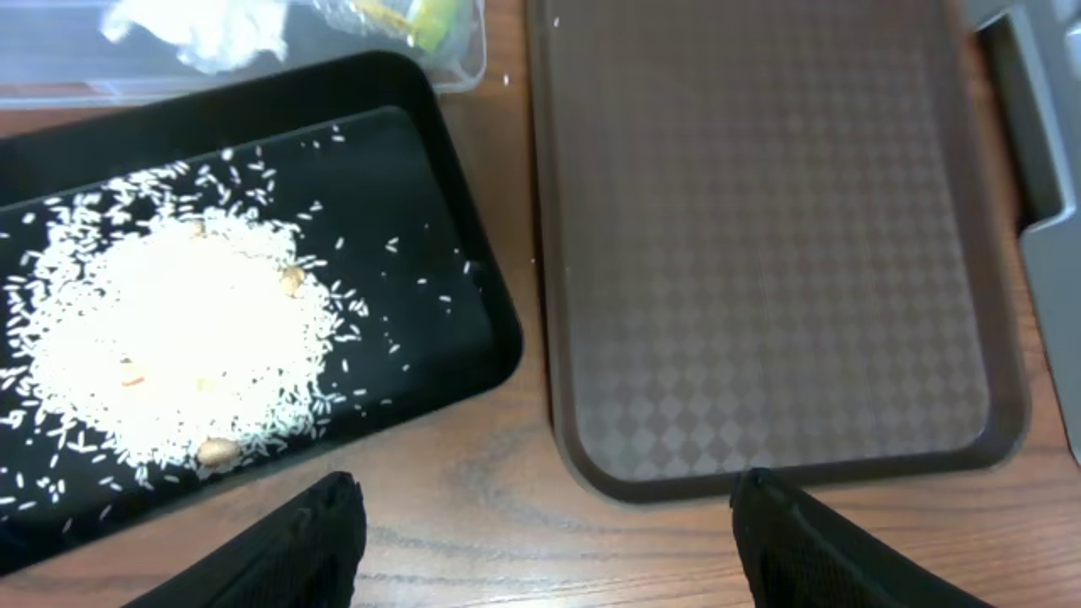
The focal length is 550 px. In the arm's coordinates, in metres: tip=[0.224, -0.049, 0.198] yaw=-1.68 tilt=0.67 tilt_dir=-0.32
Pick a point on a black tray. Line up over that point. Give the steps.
Black tray: pixel (384, 179)
Where the gripper would land: (477, 441)
Gap right in the picture ~ -0.057 m
Gap up in the picture ~ 0.145 m
Picture right, in the arm's axes = (cos(yaw), sin(yaw)) = (cos(-1.68), sin(-1.68)) = (-0.109, -0.994)
Picture up, in the arm's axes = (-sin(yaw), cos(yaw)) = (0.994, -0.109)
Move = gap right * picture right + gap up * picture up = -0.057 * (-0.109, -0.994) + 0.145 * (0.994, -0.109) = (0.150, 0.041) m
Goal = tip + move = (0.224, -0.049) + (0.150, 0.041) = (0.374, -0.008) m
Length of the move = sqrt(0.150**2 + 0.041**2) = 0.156 m
Already lined up (within 0.02 m)? 0.156 >= 0.02, so no
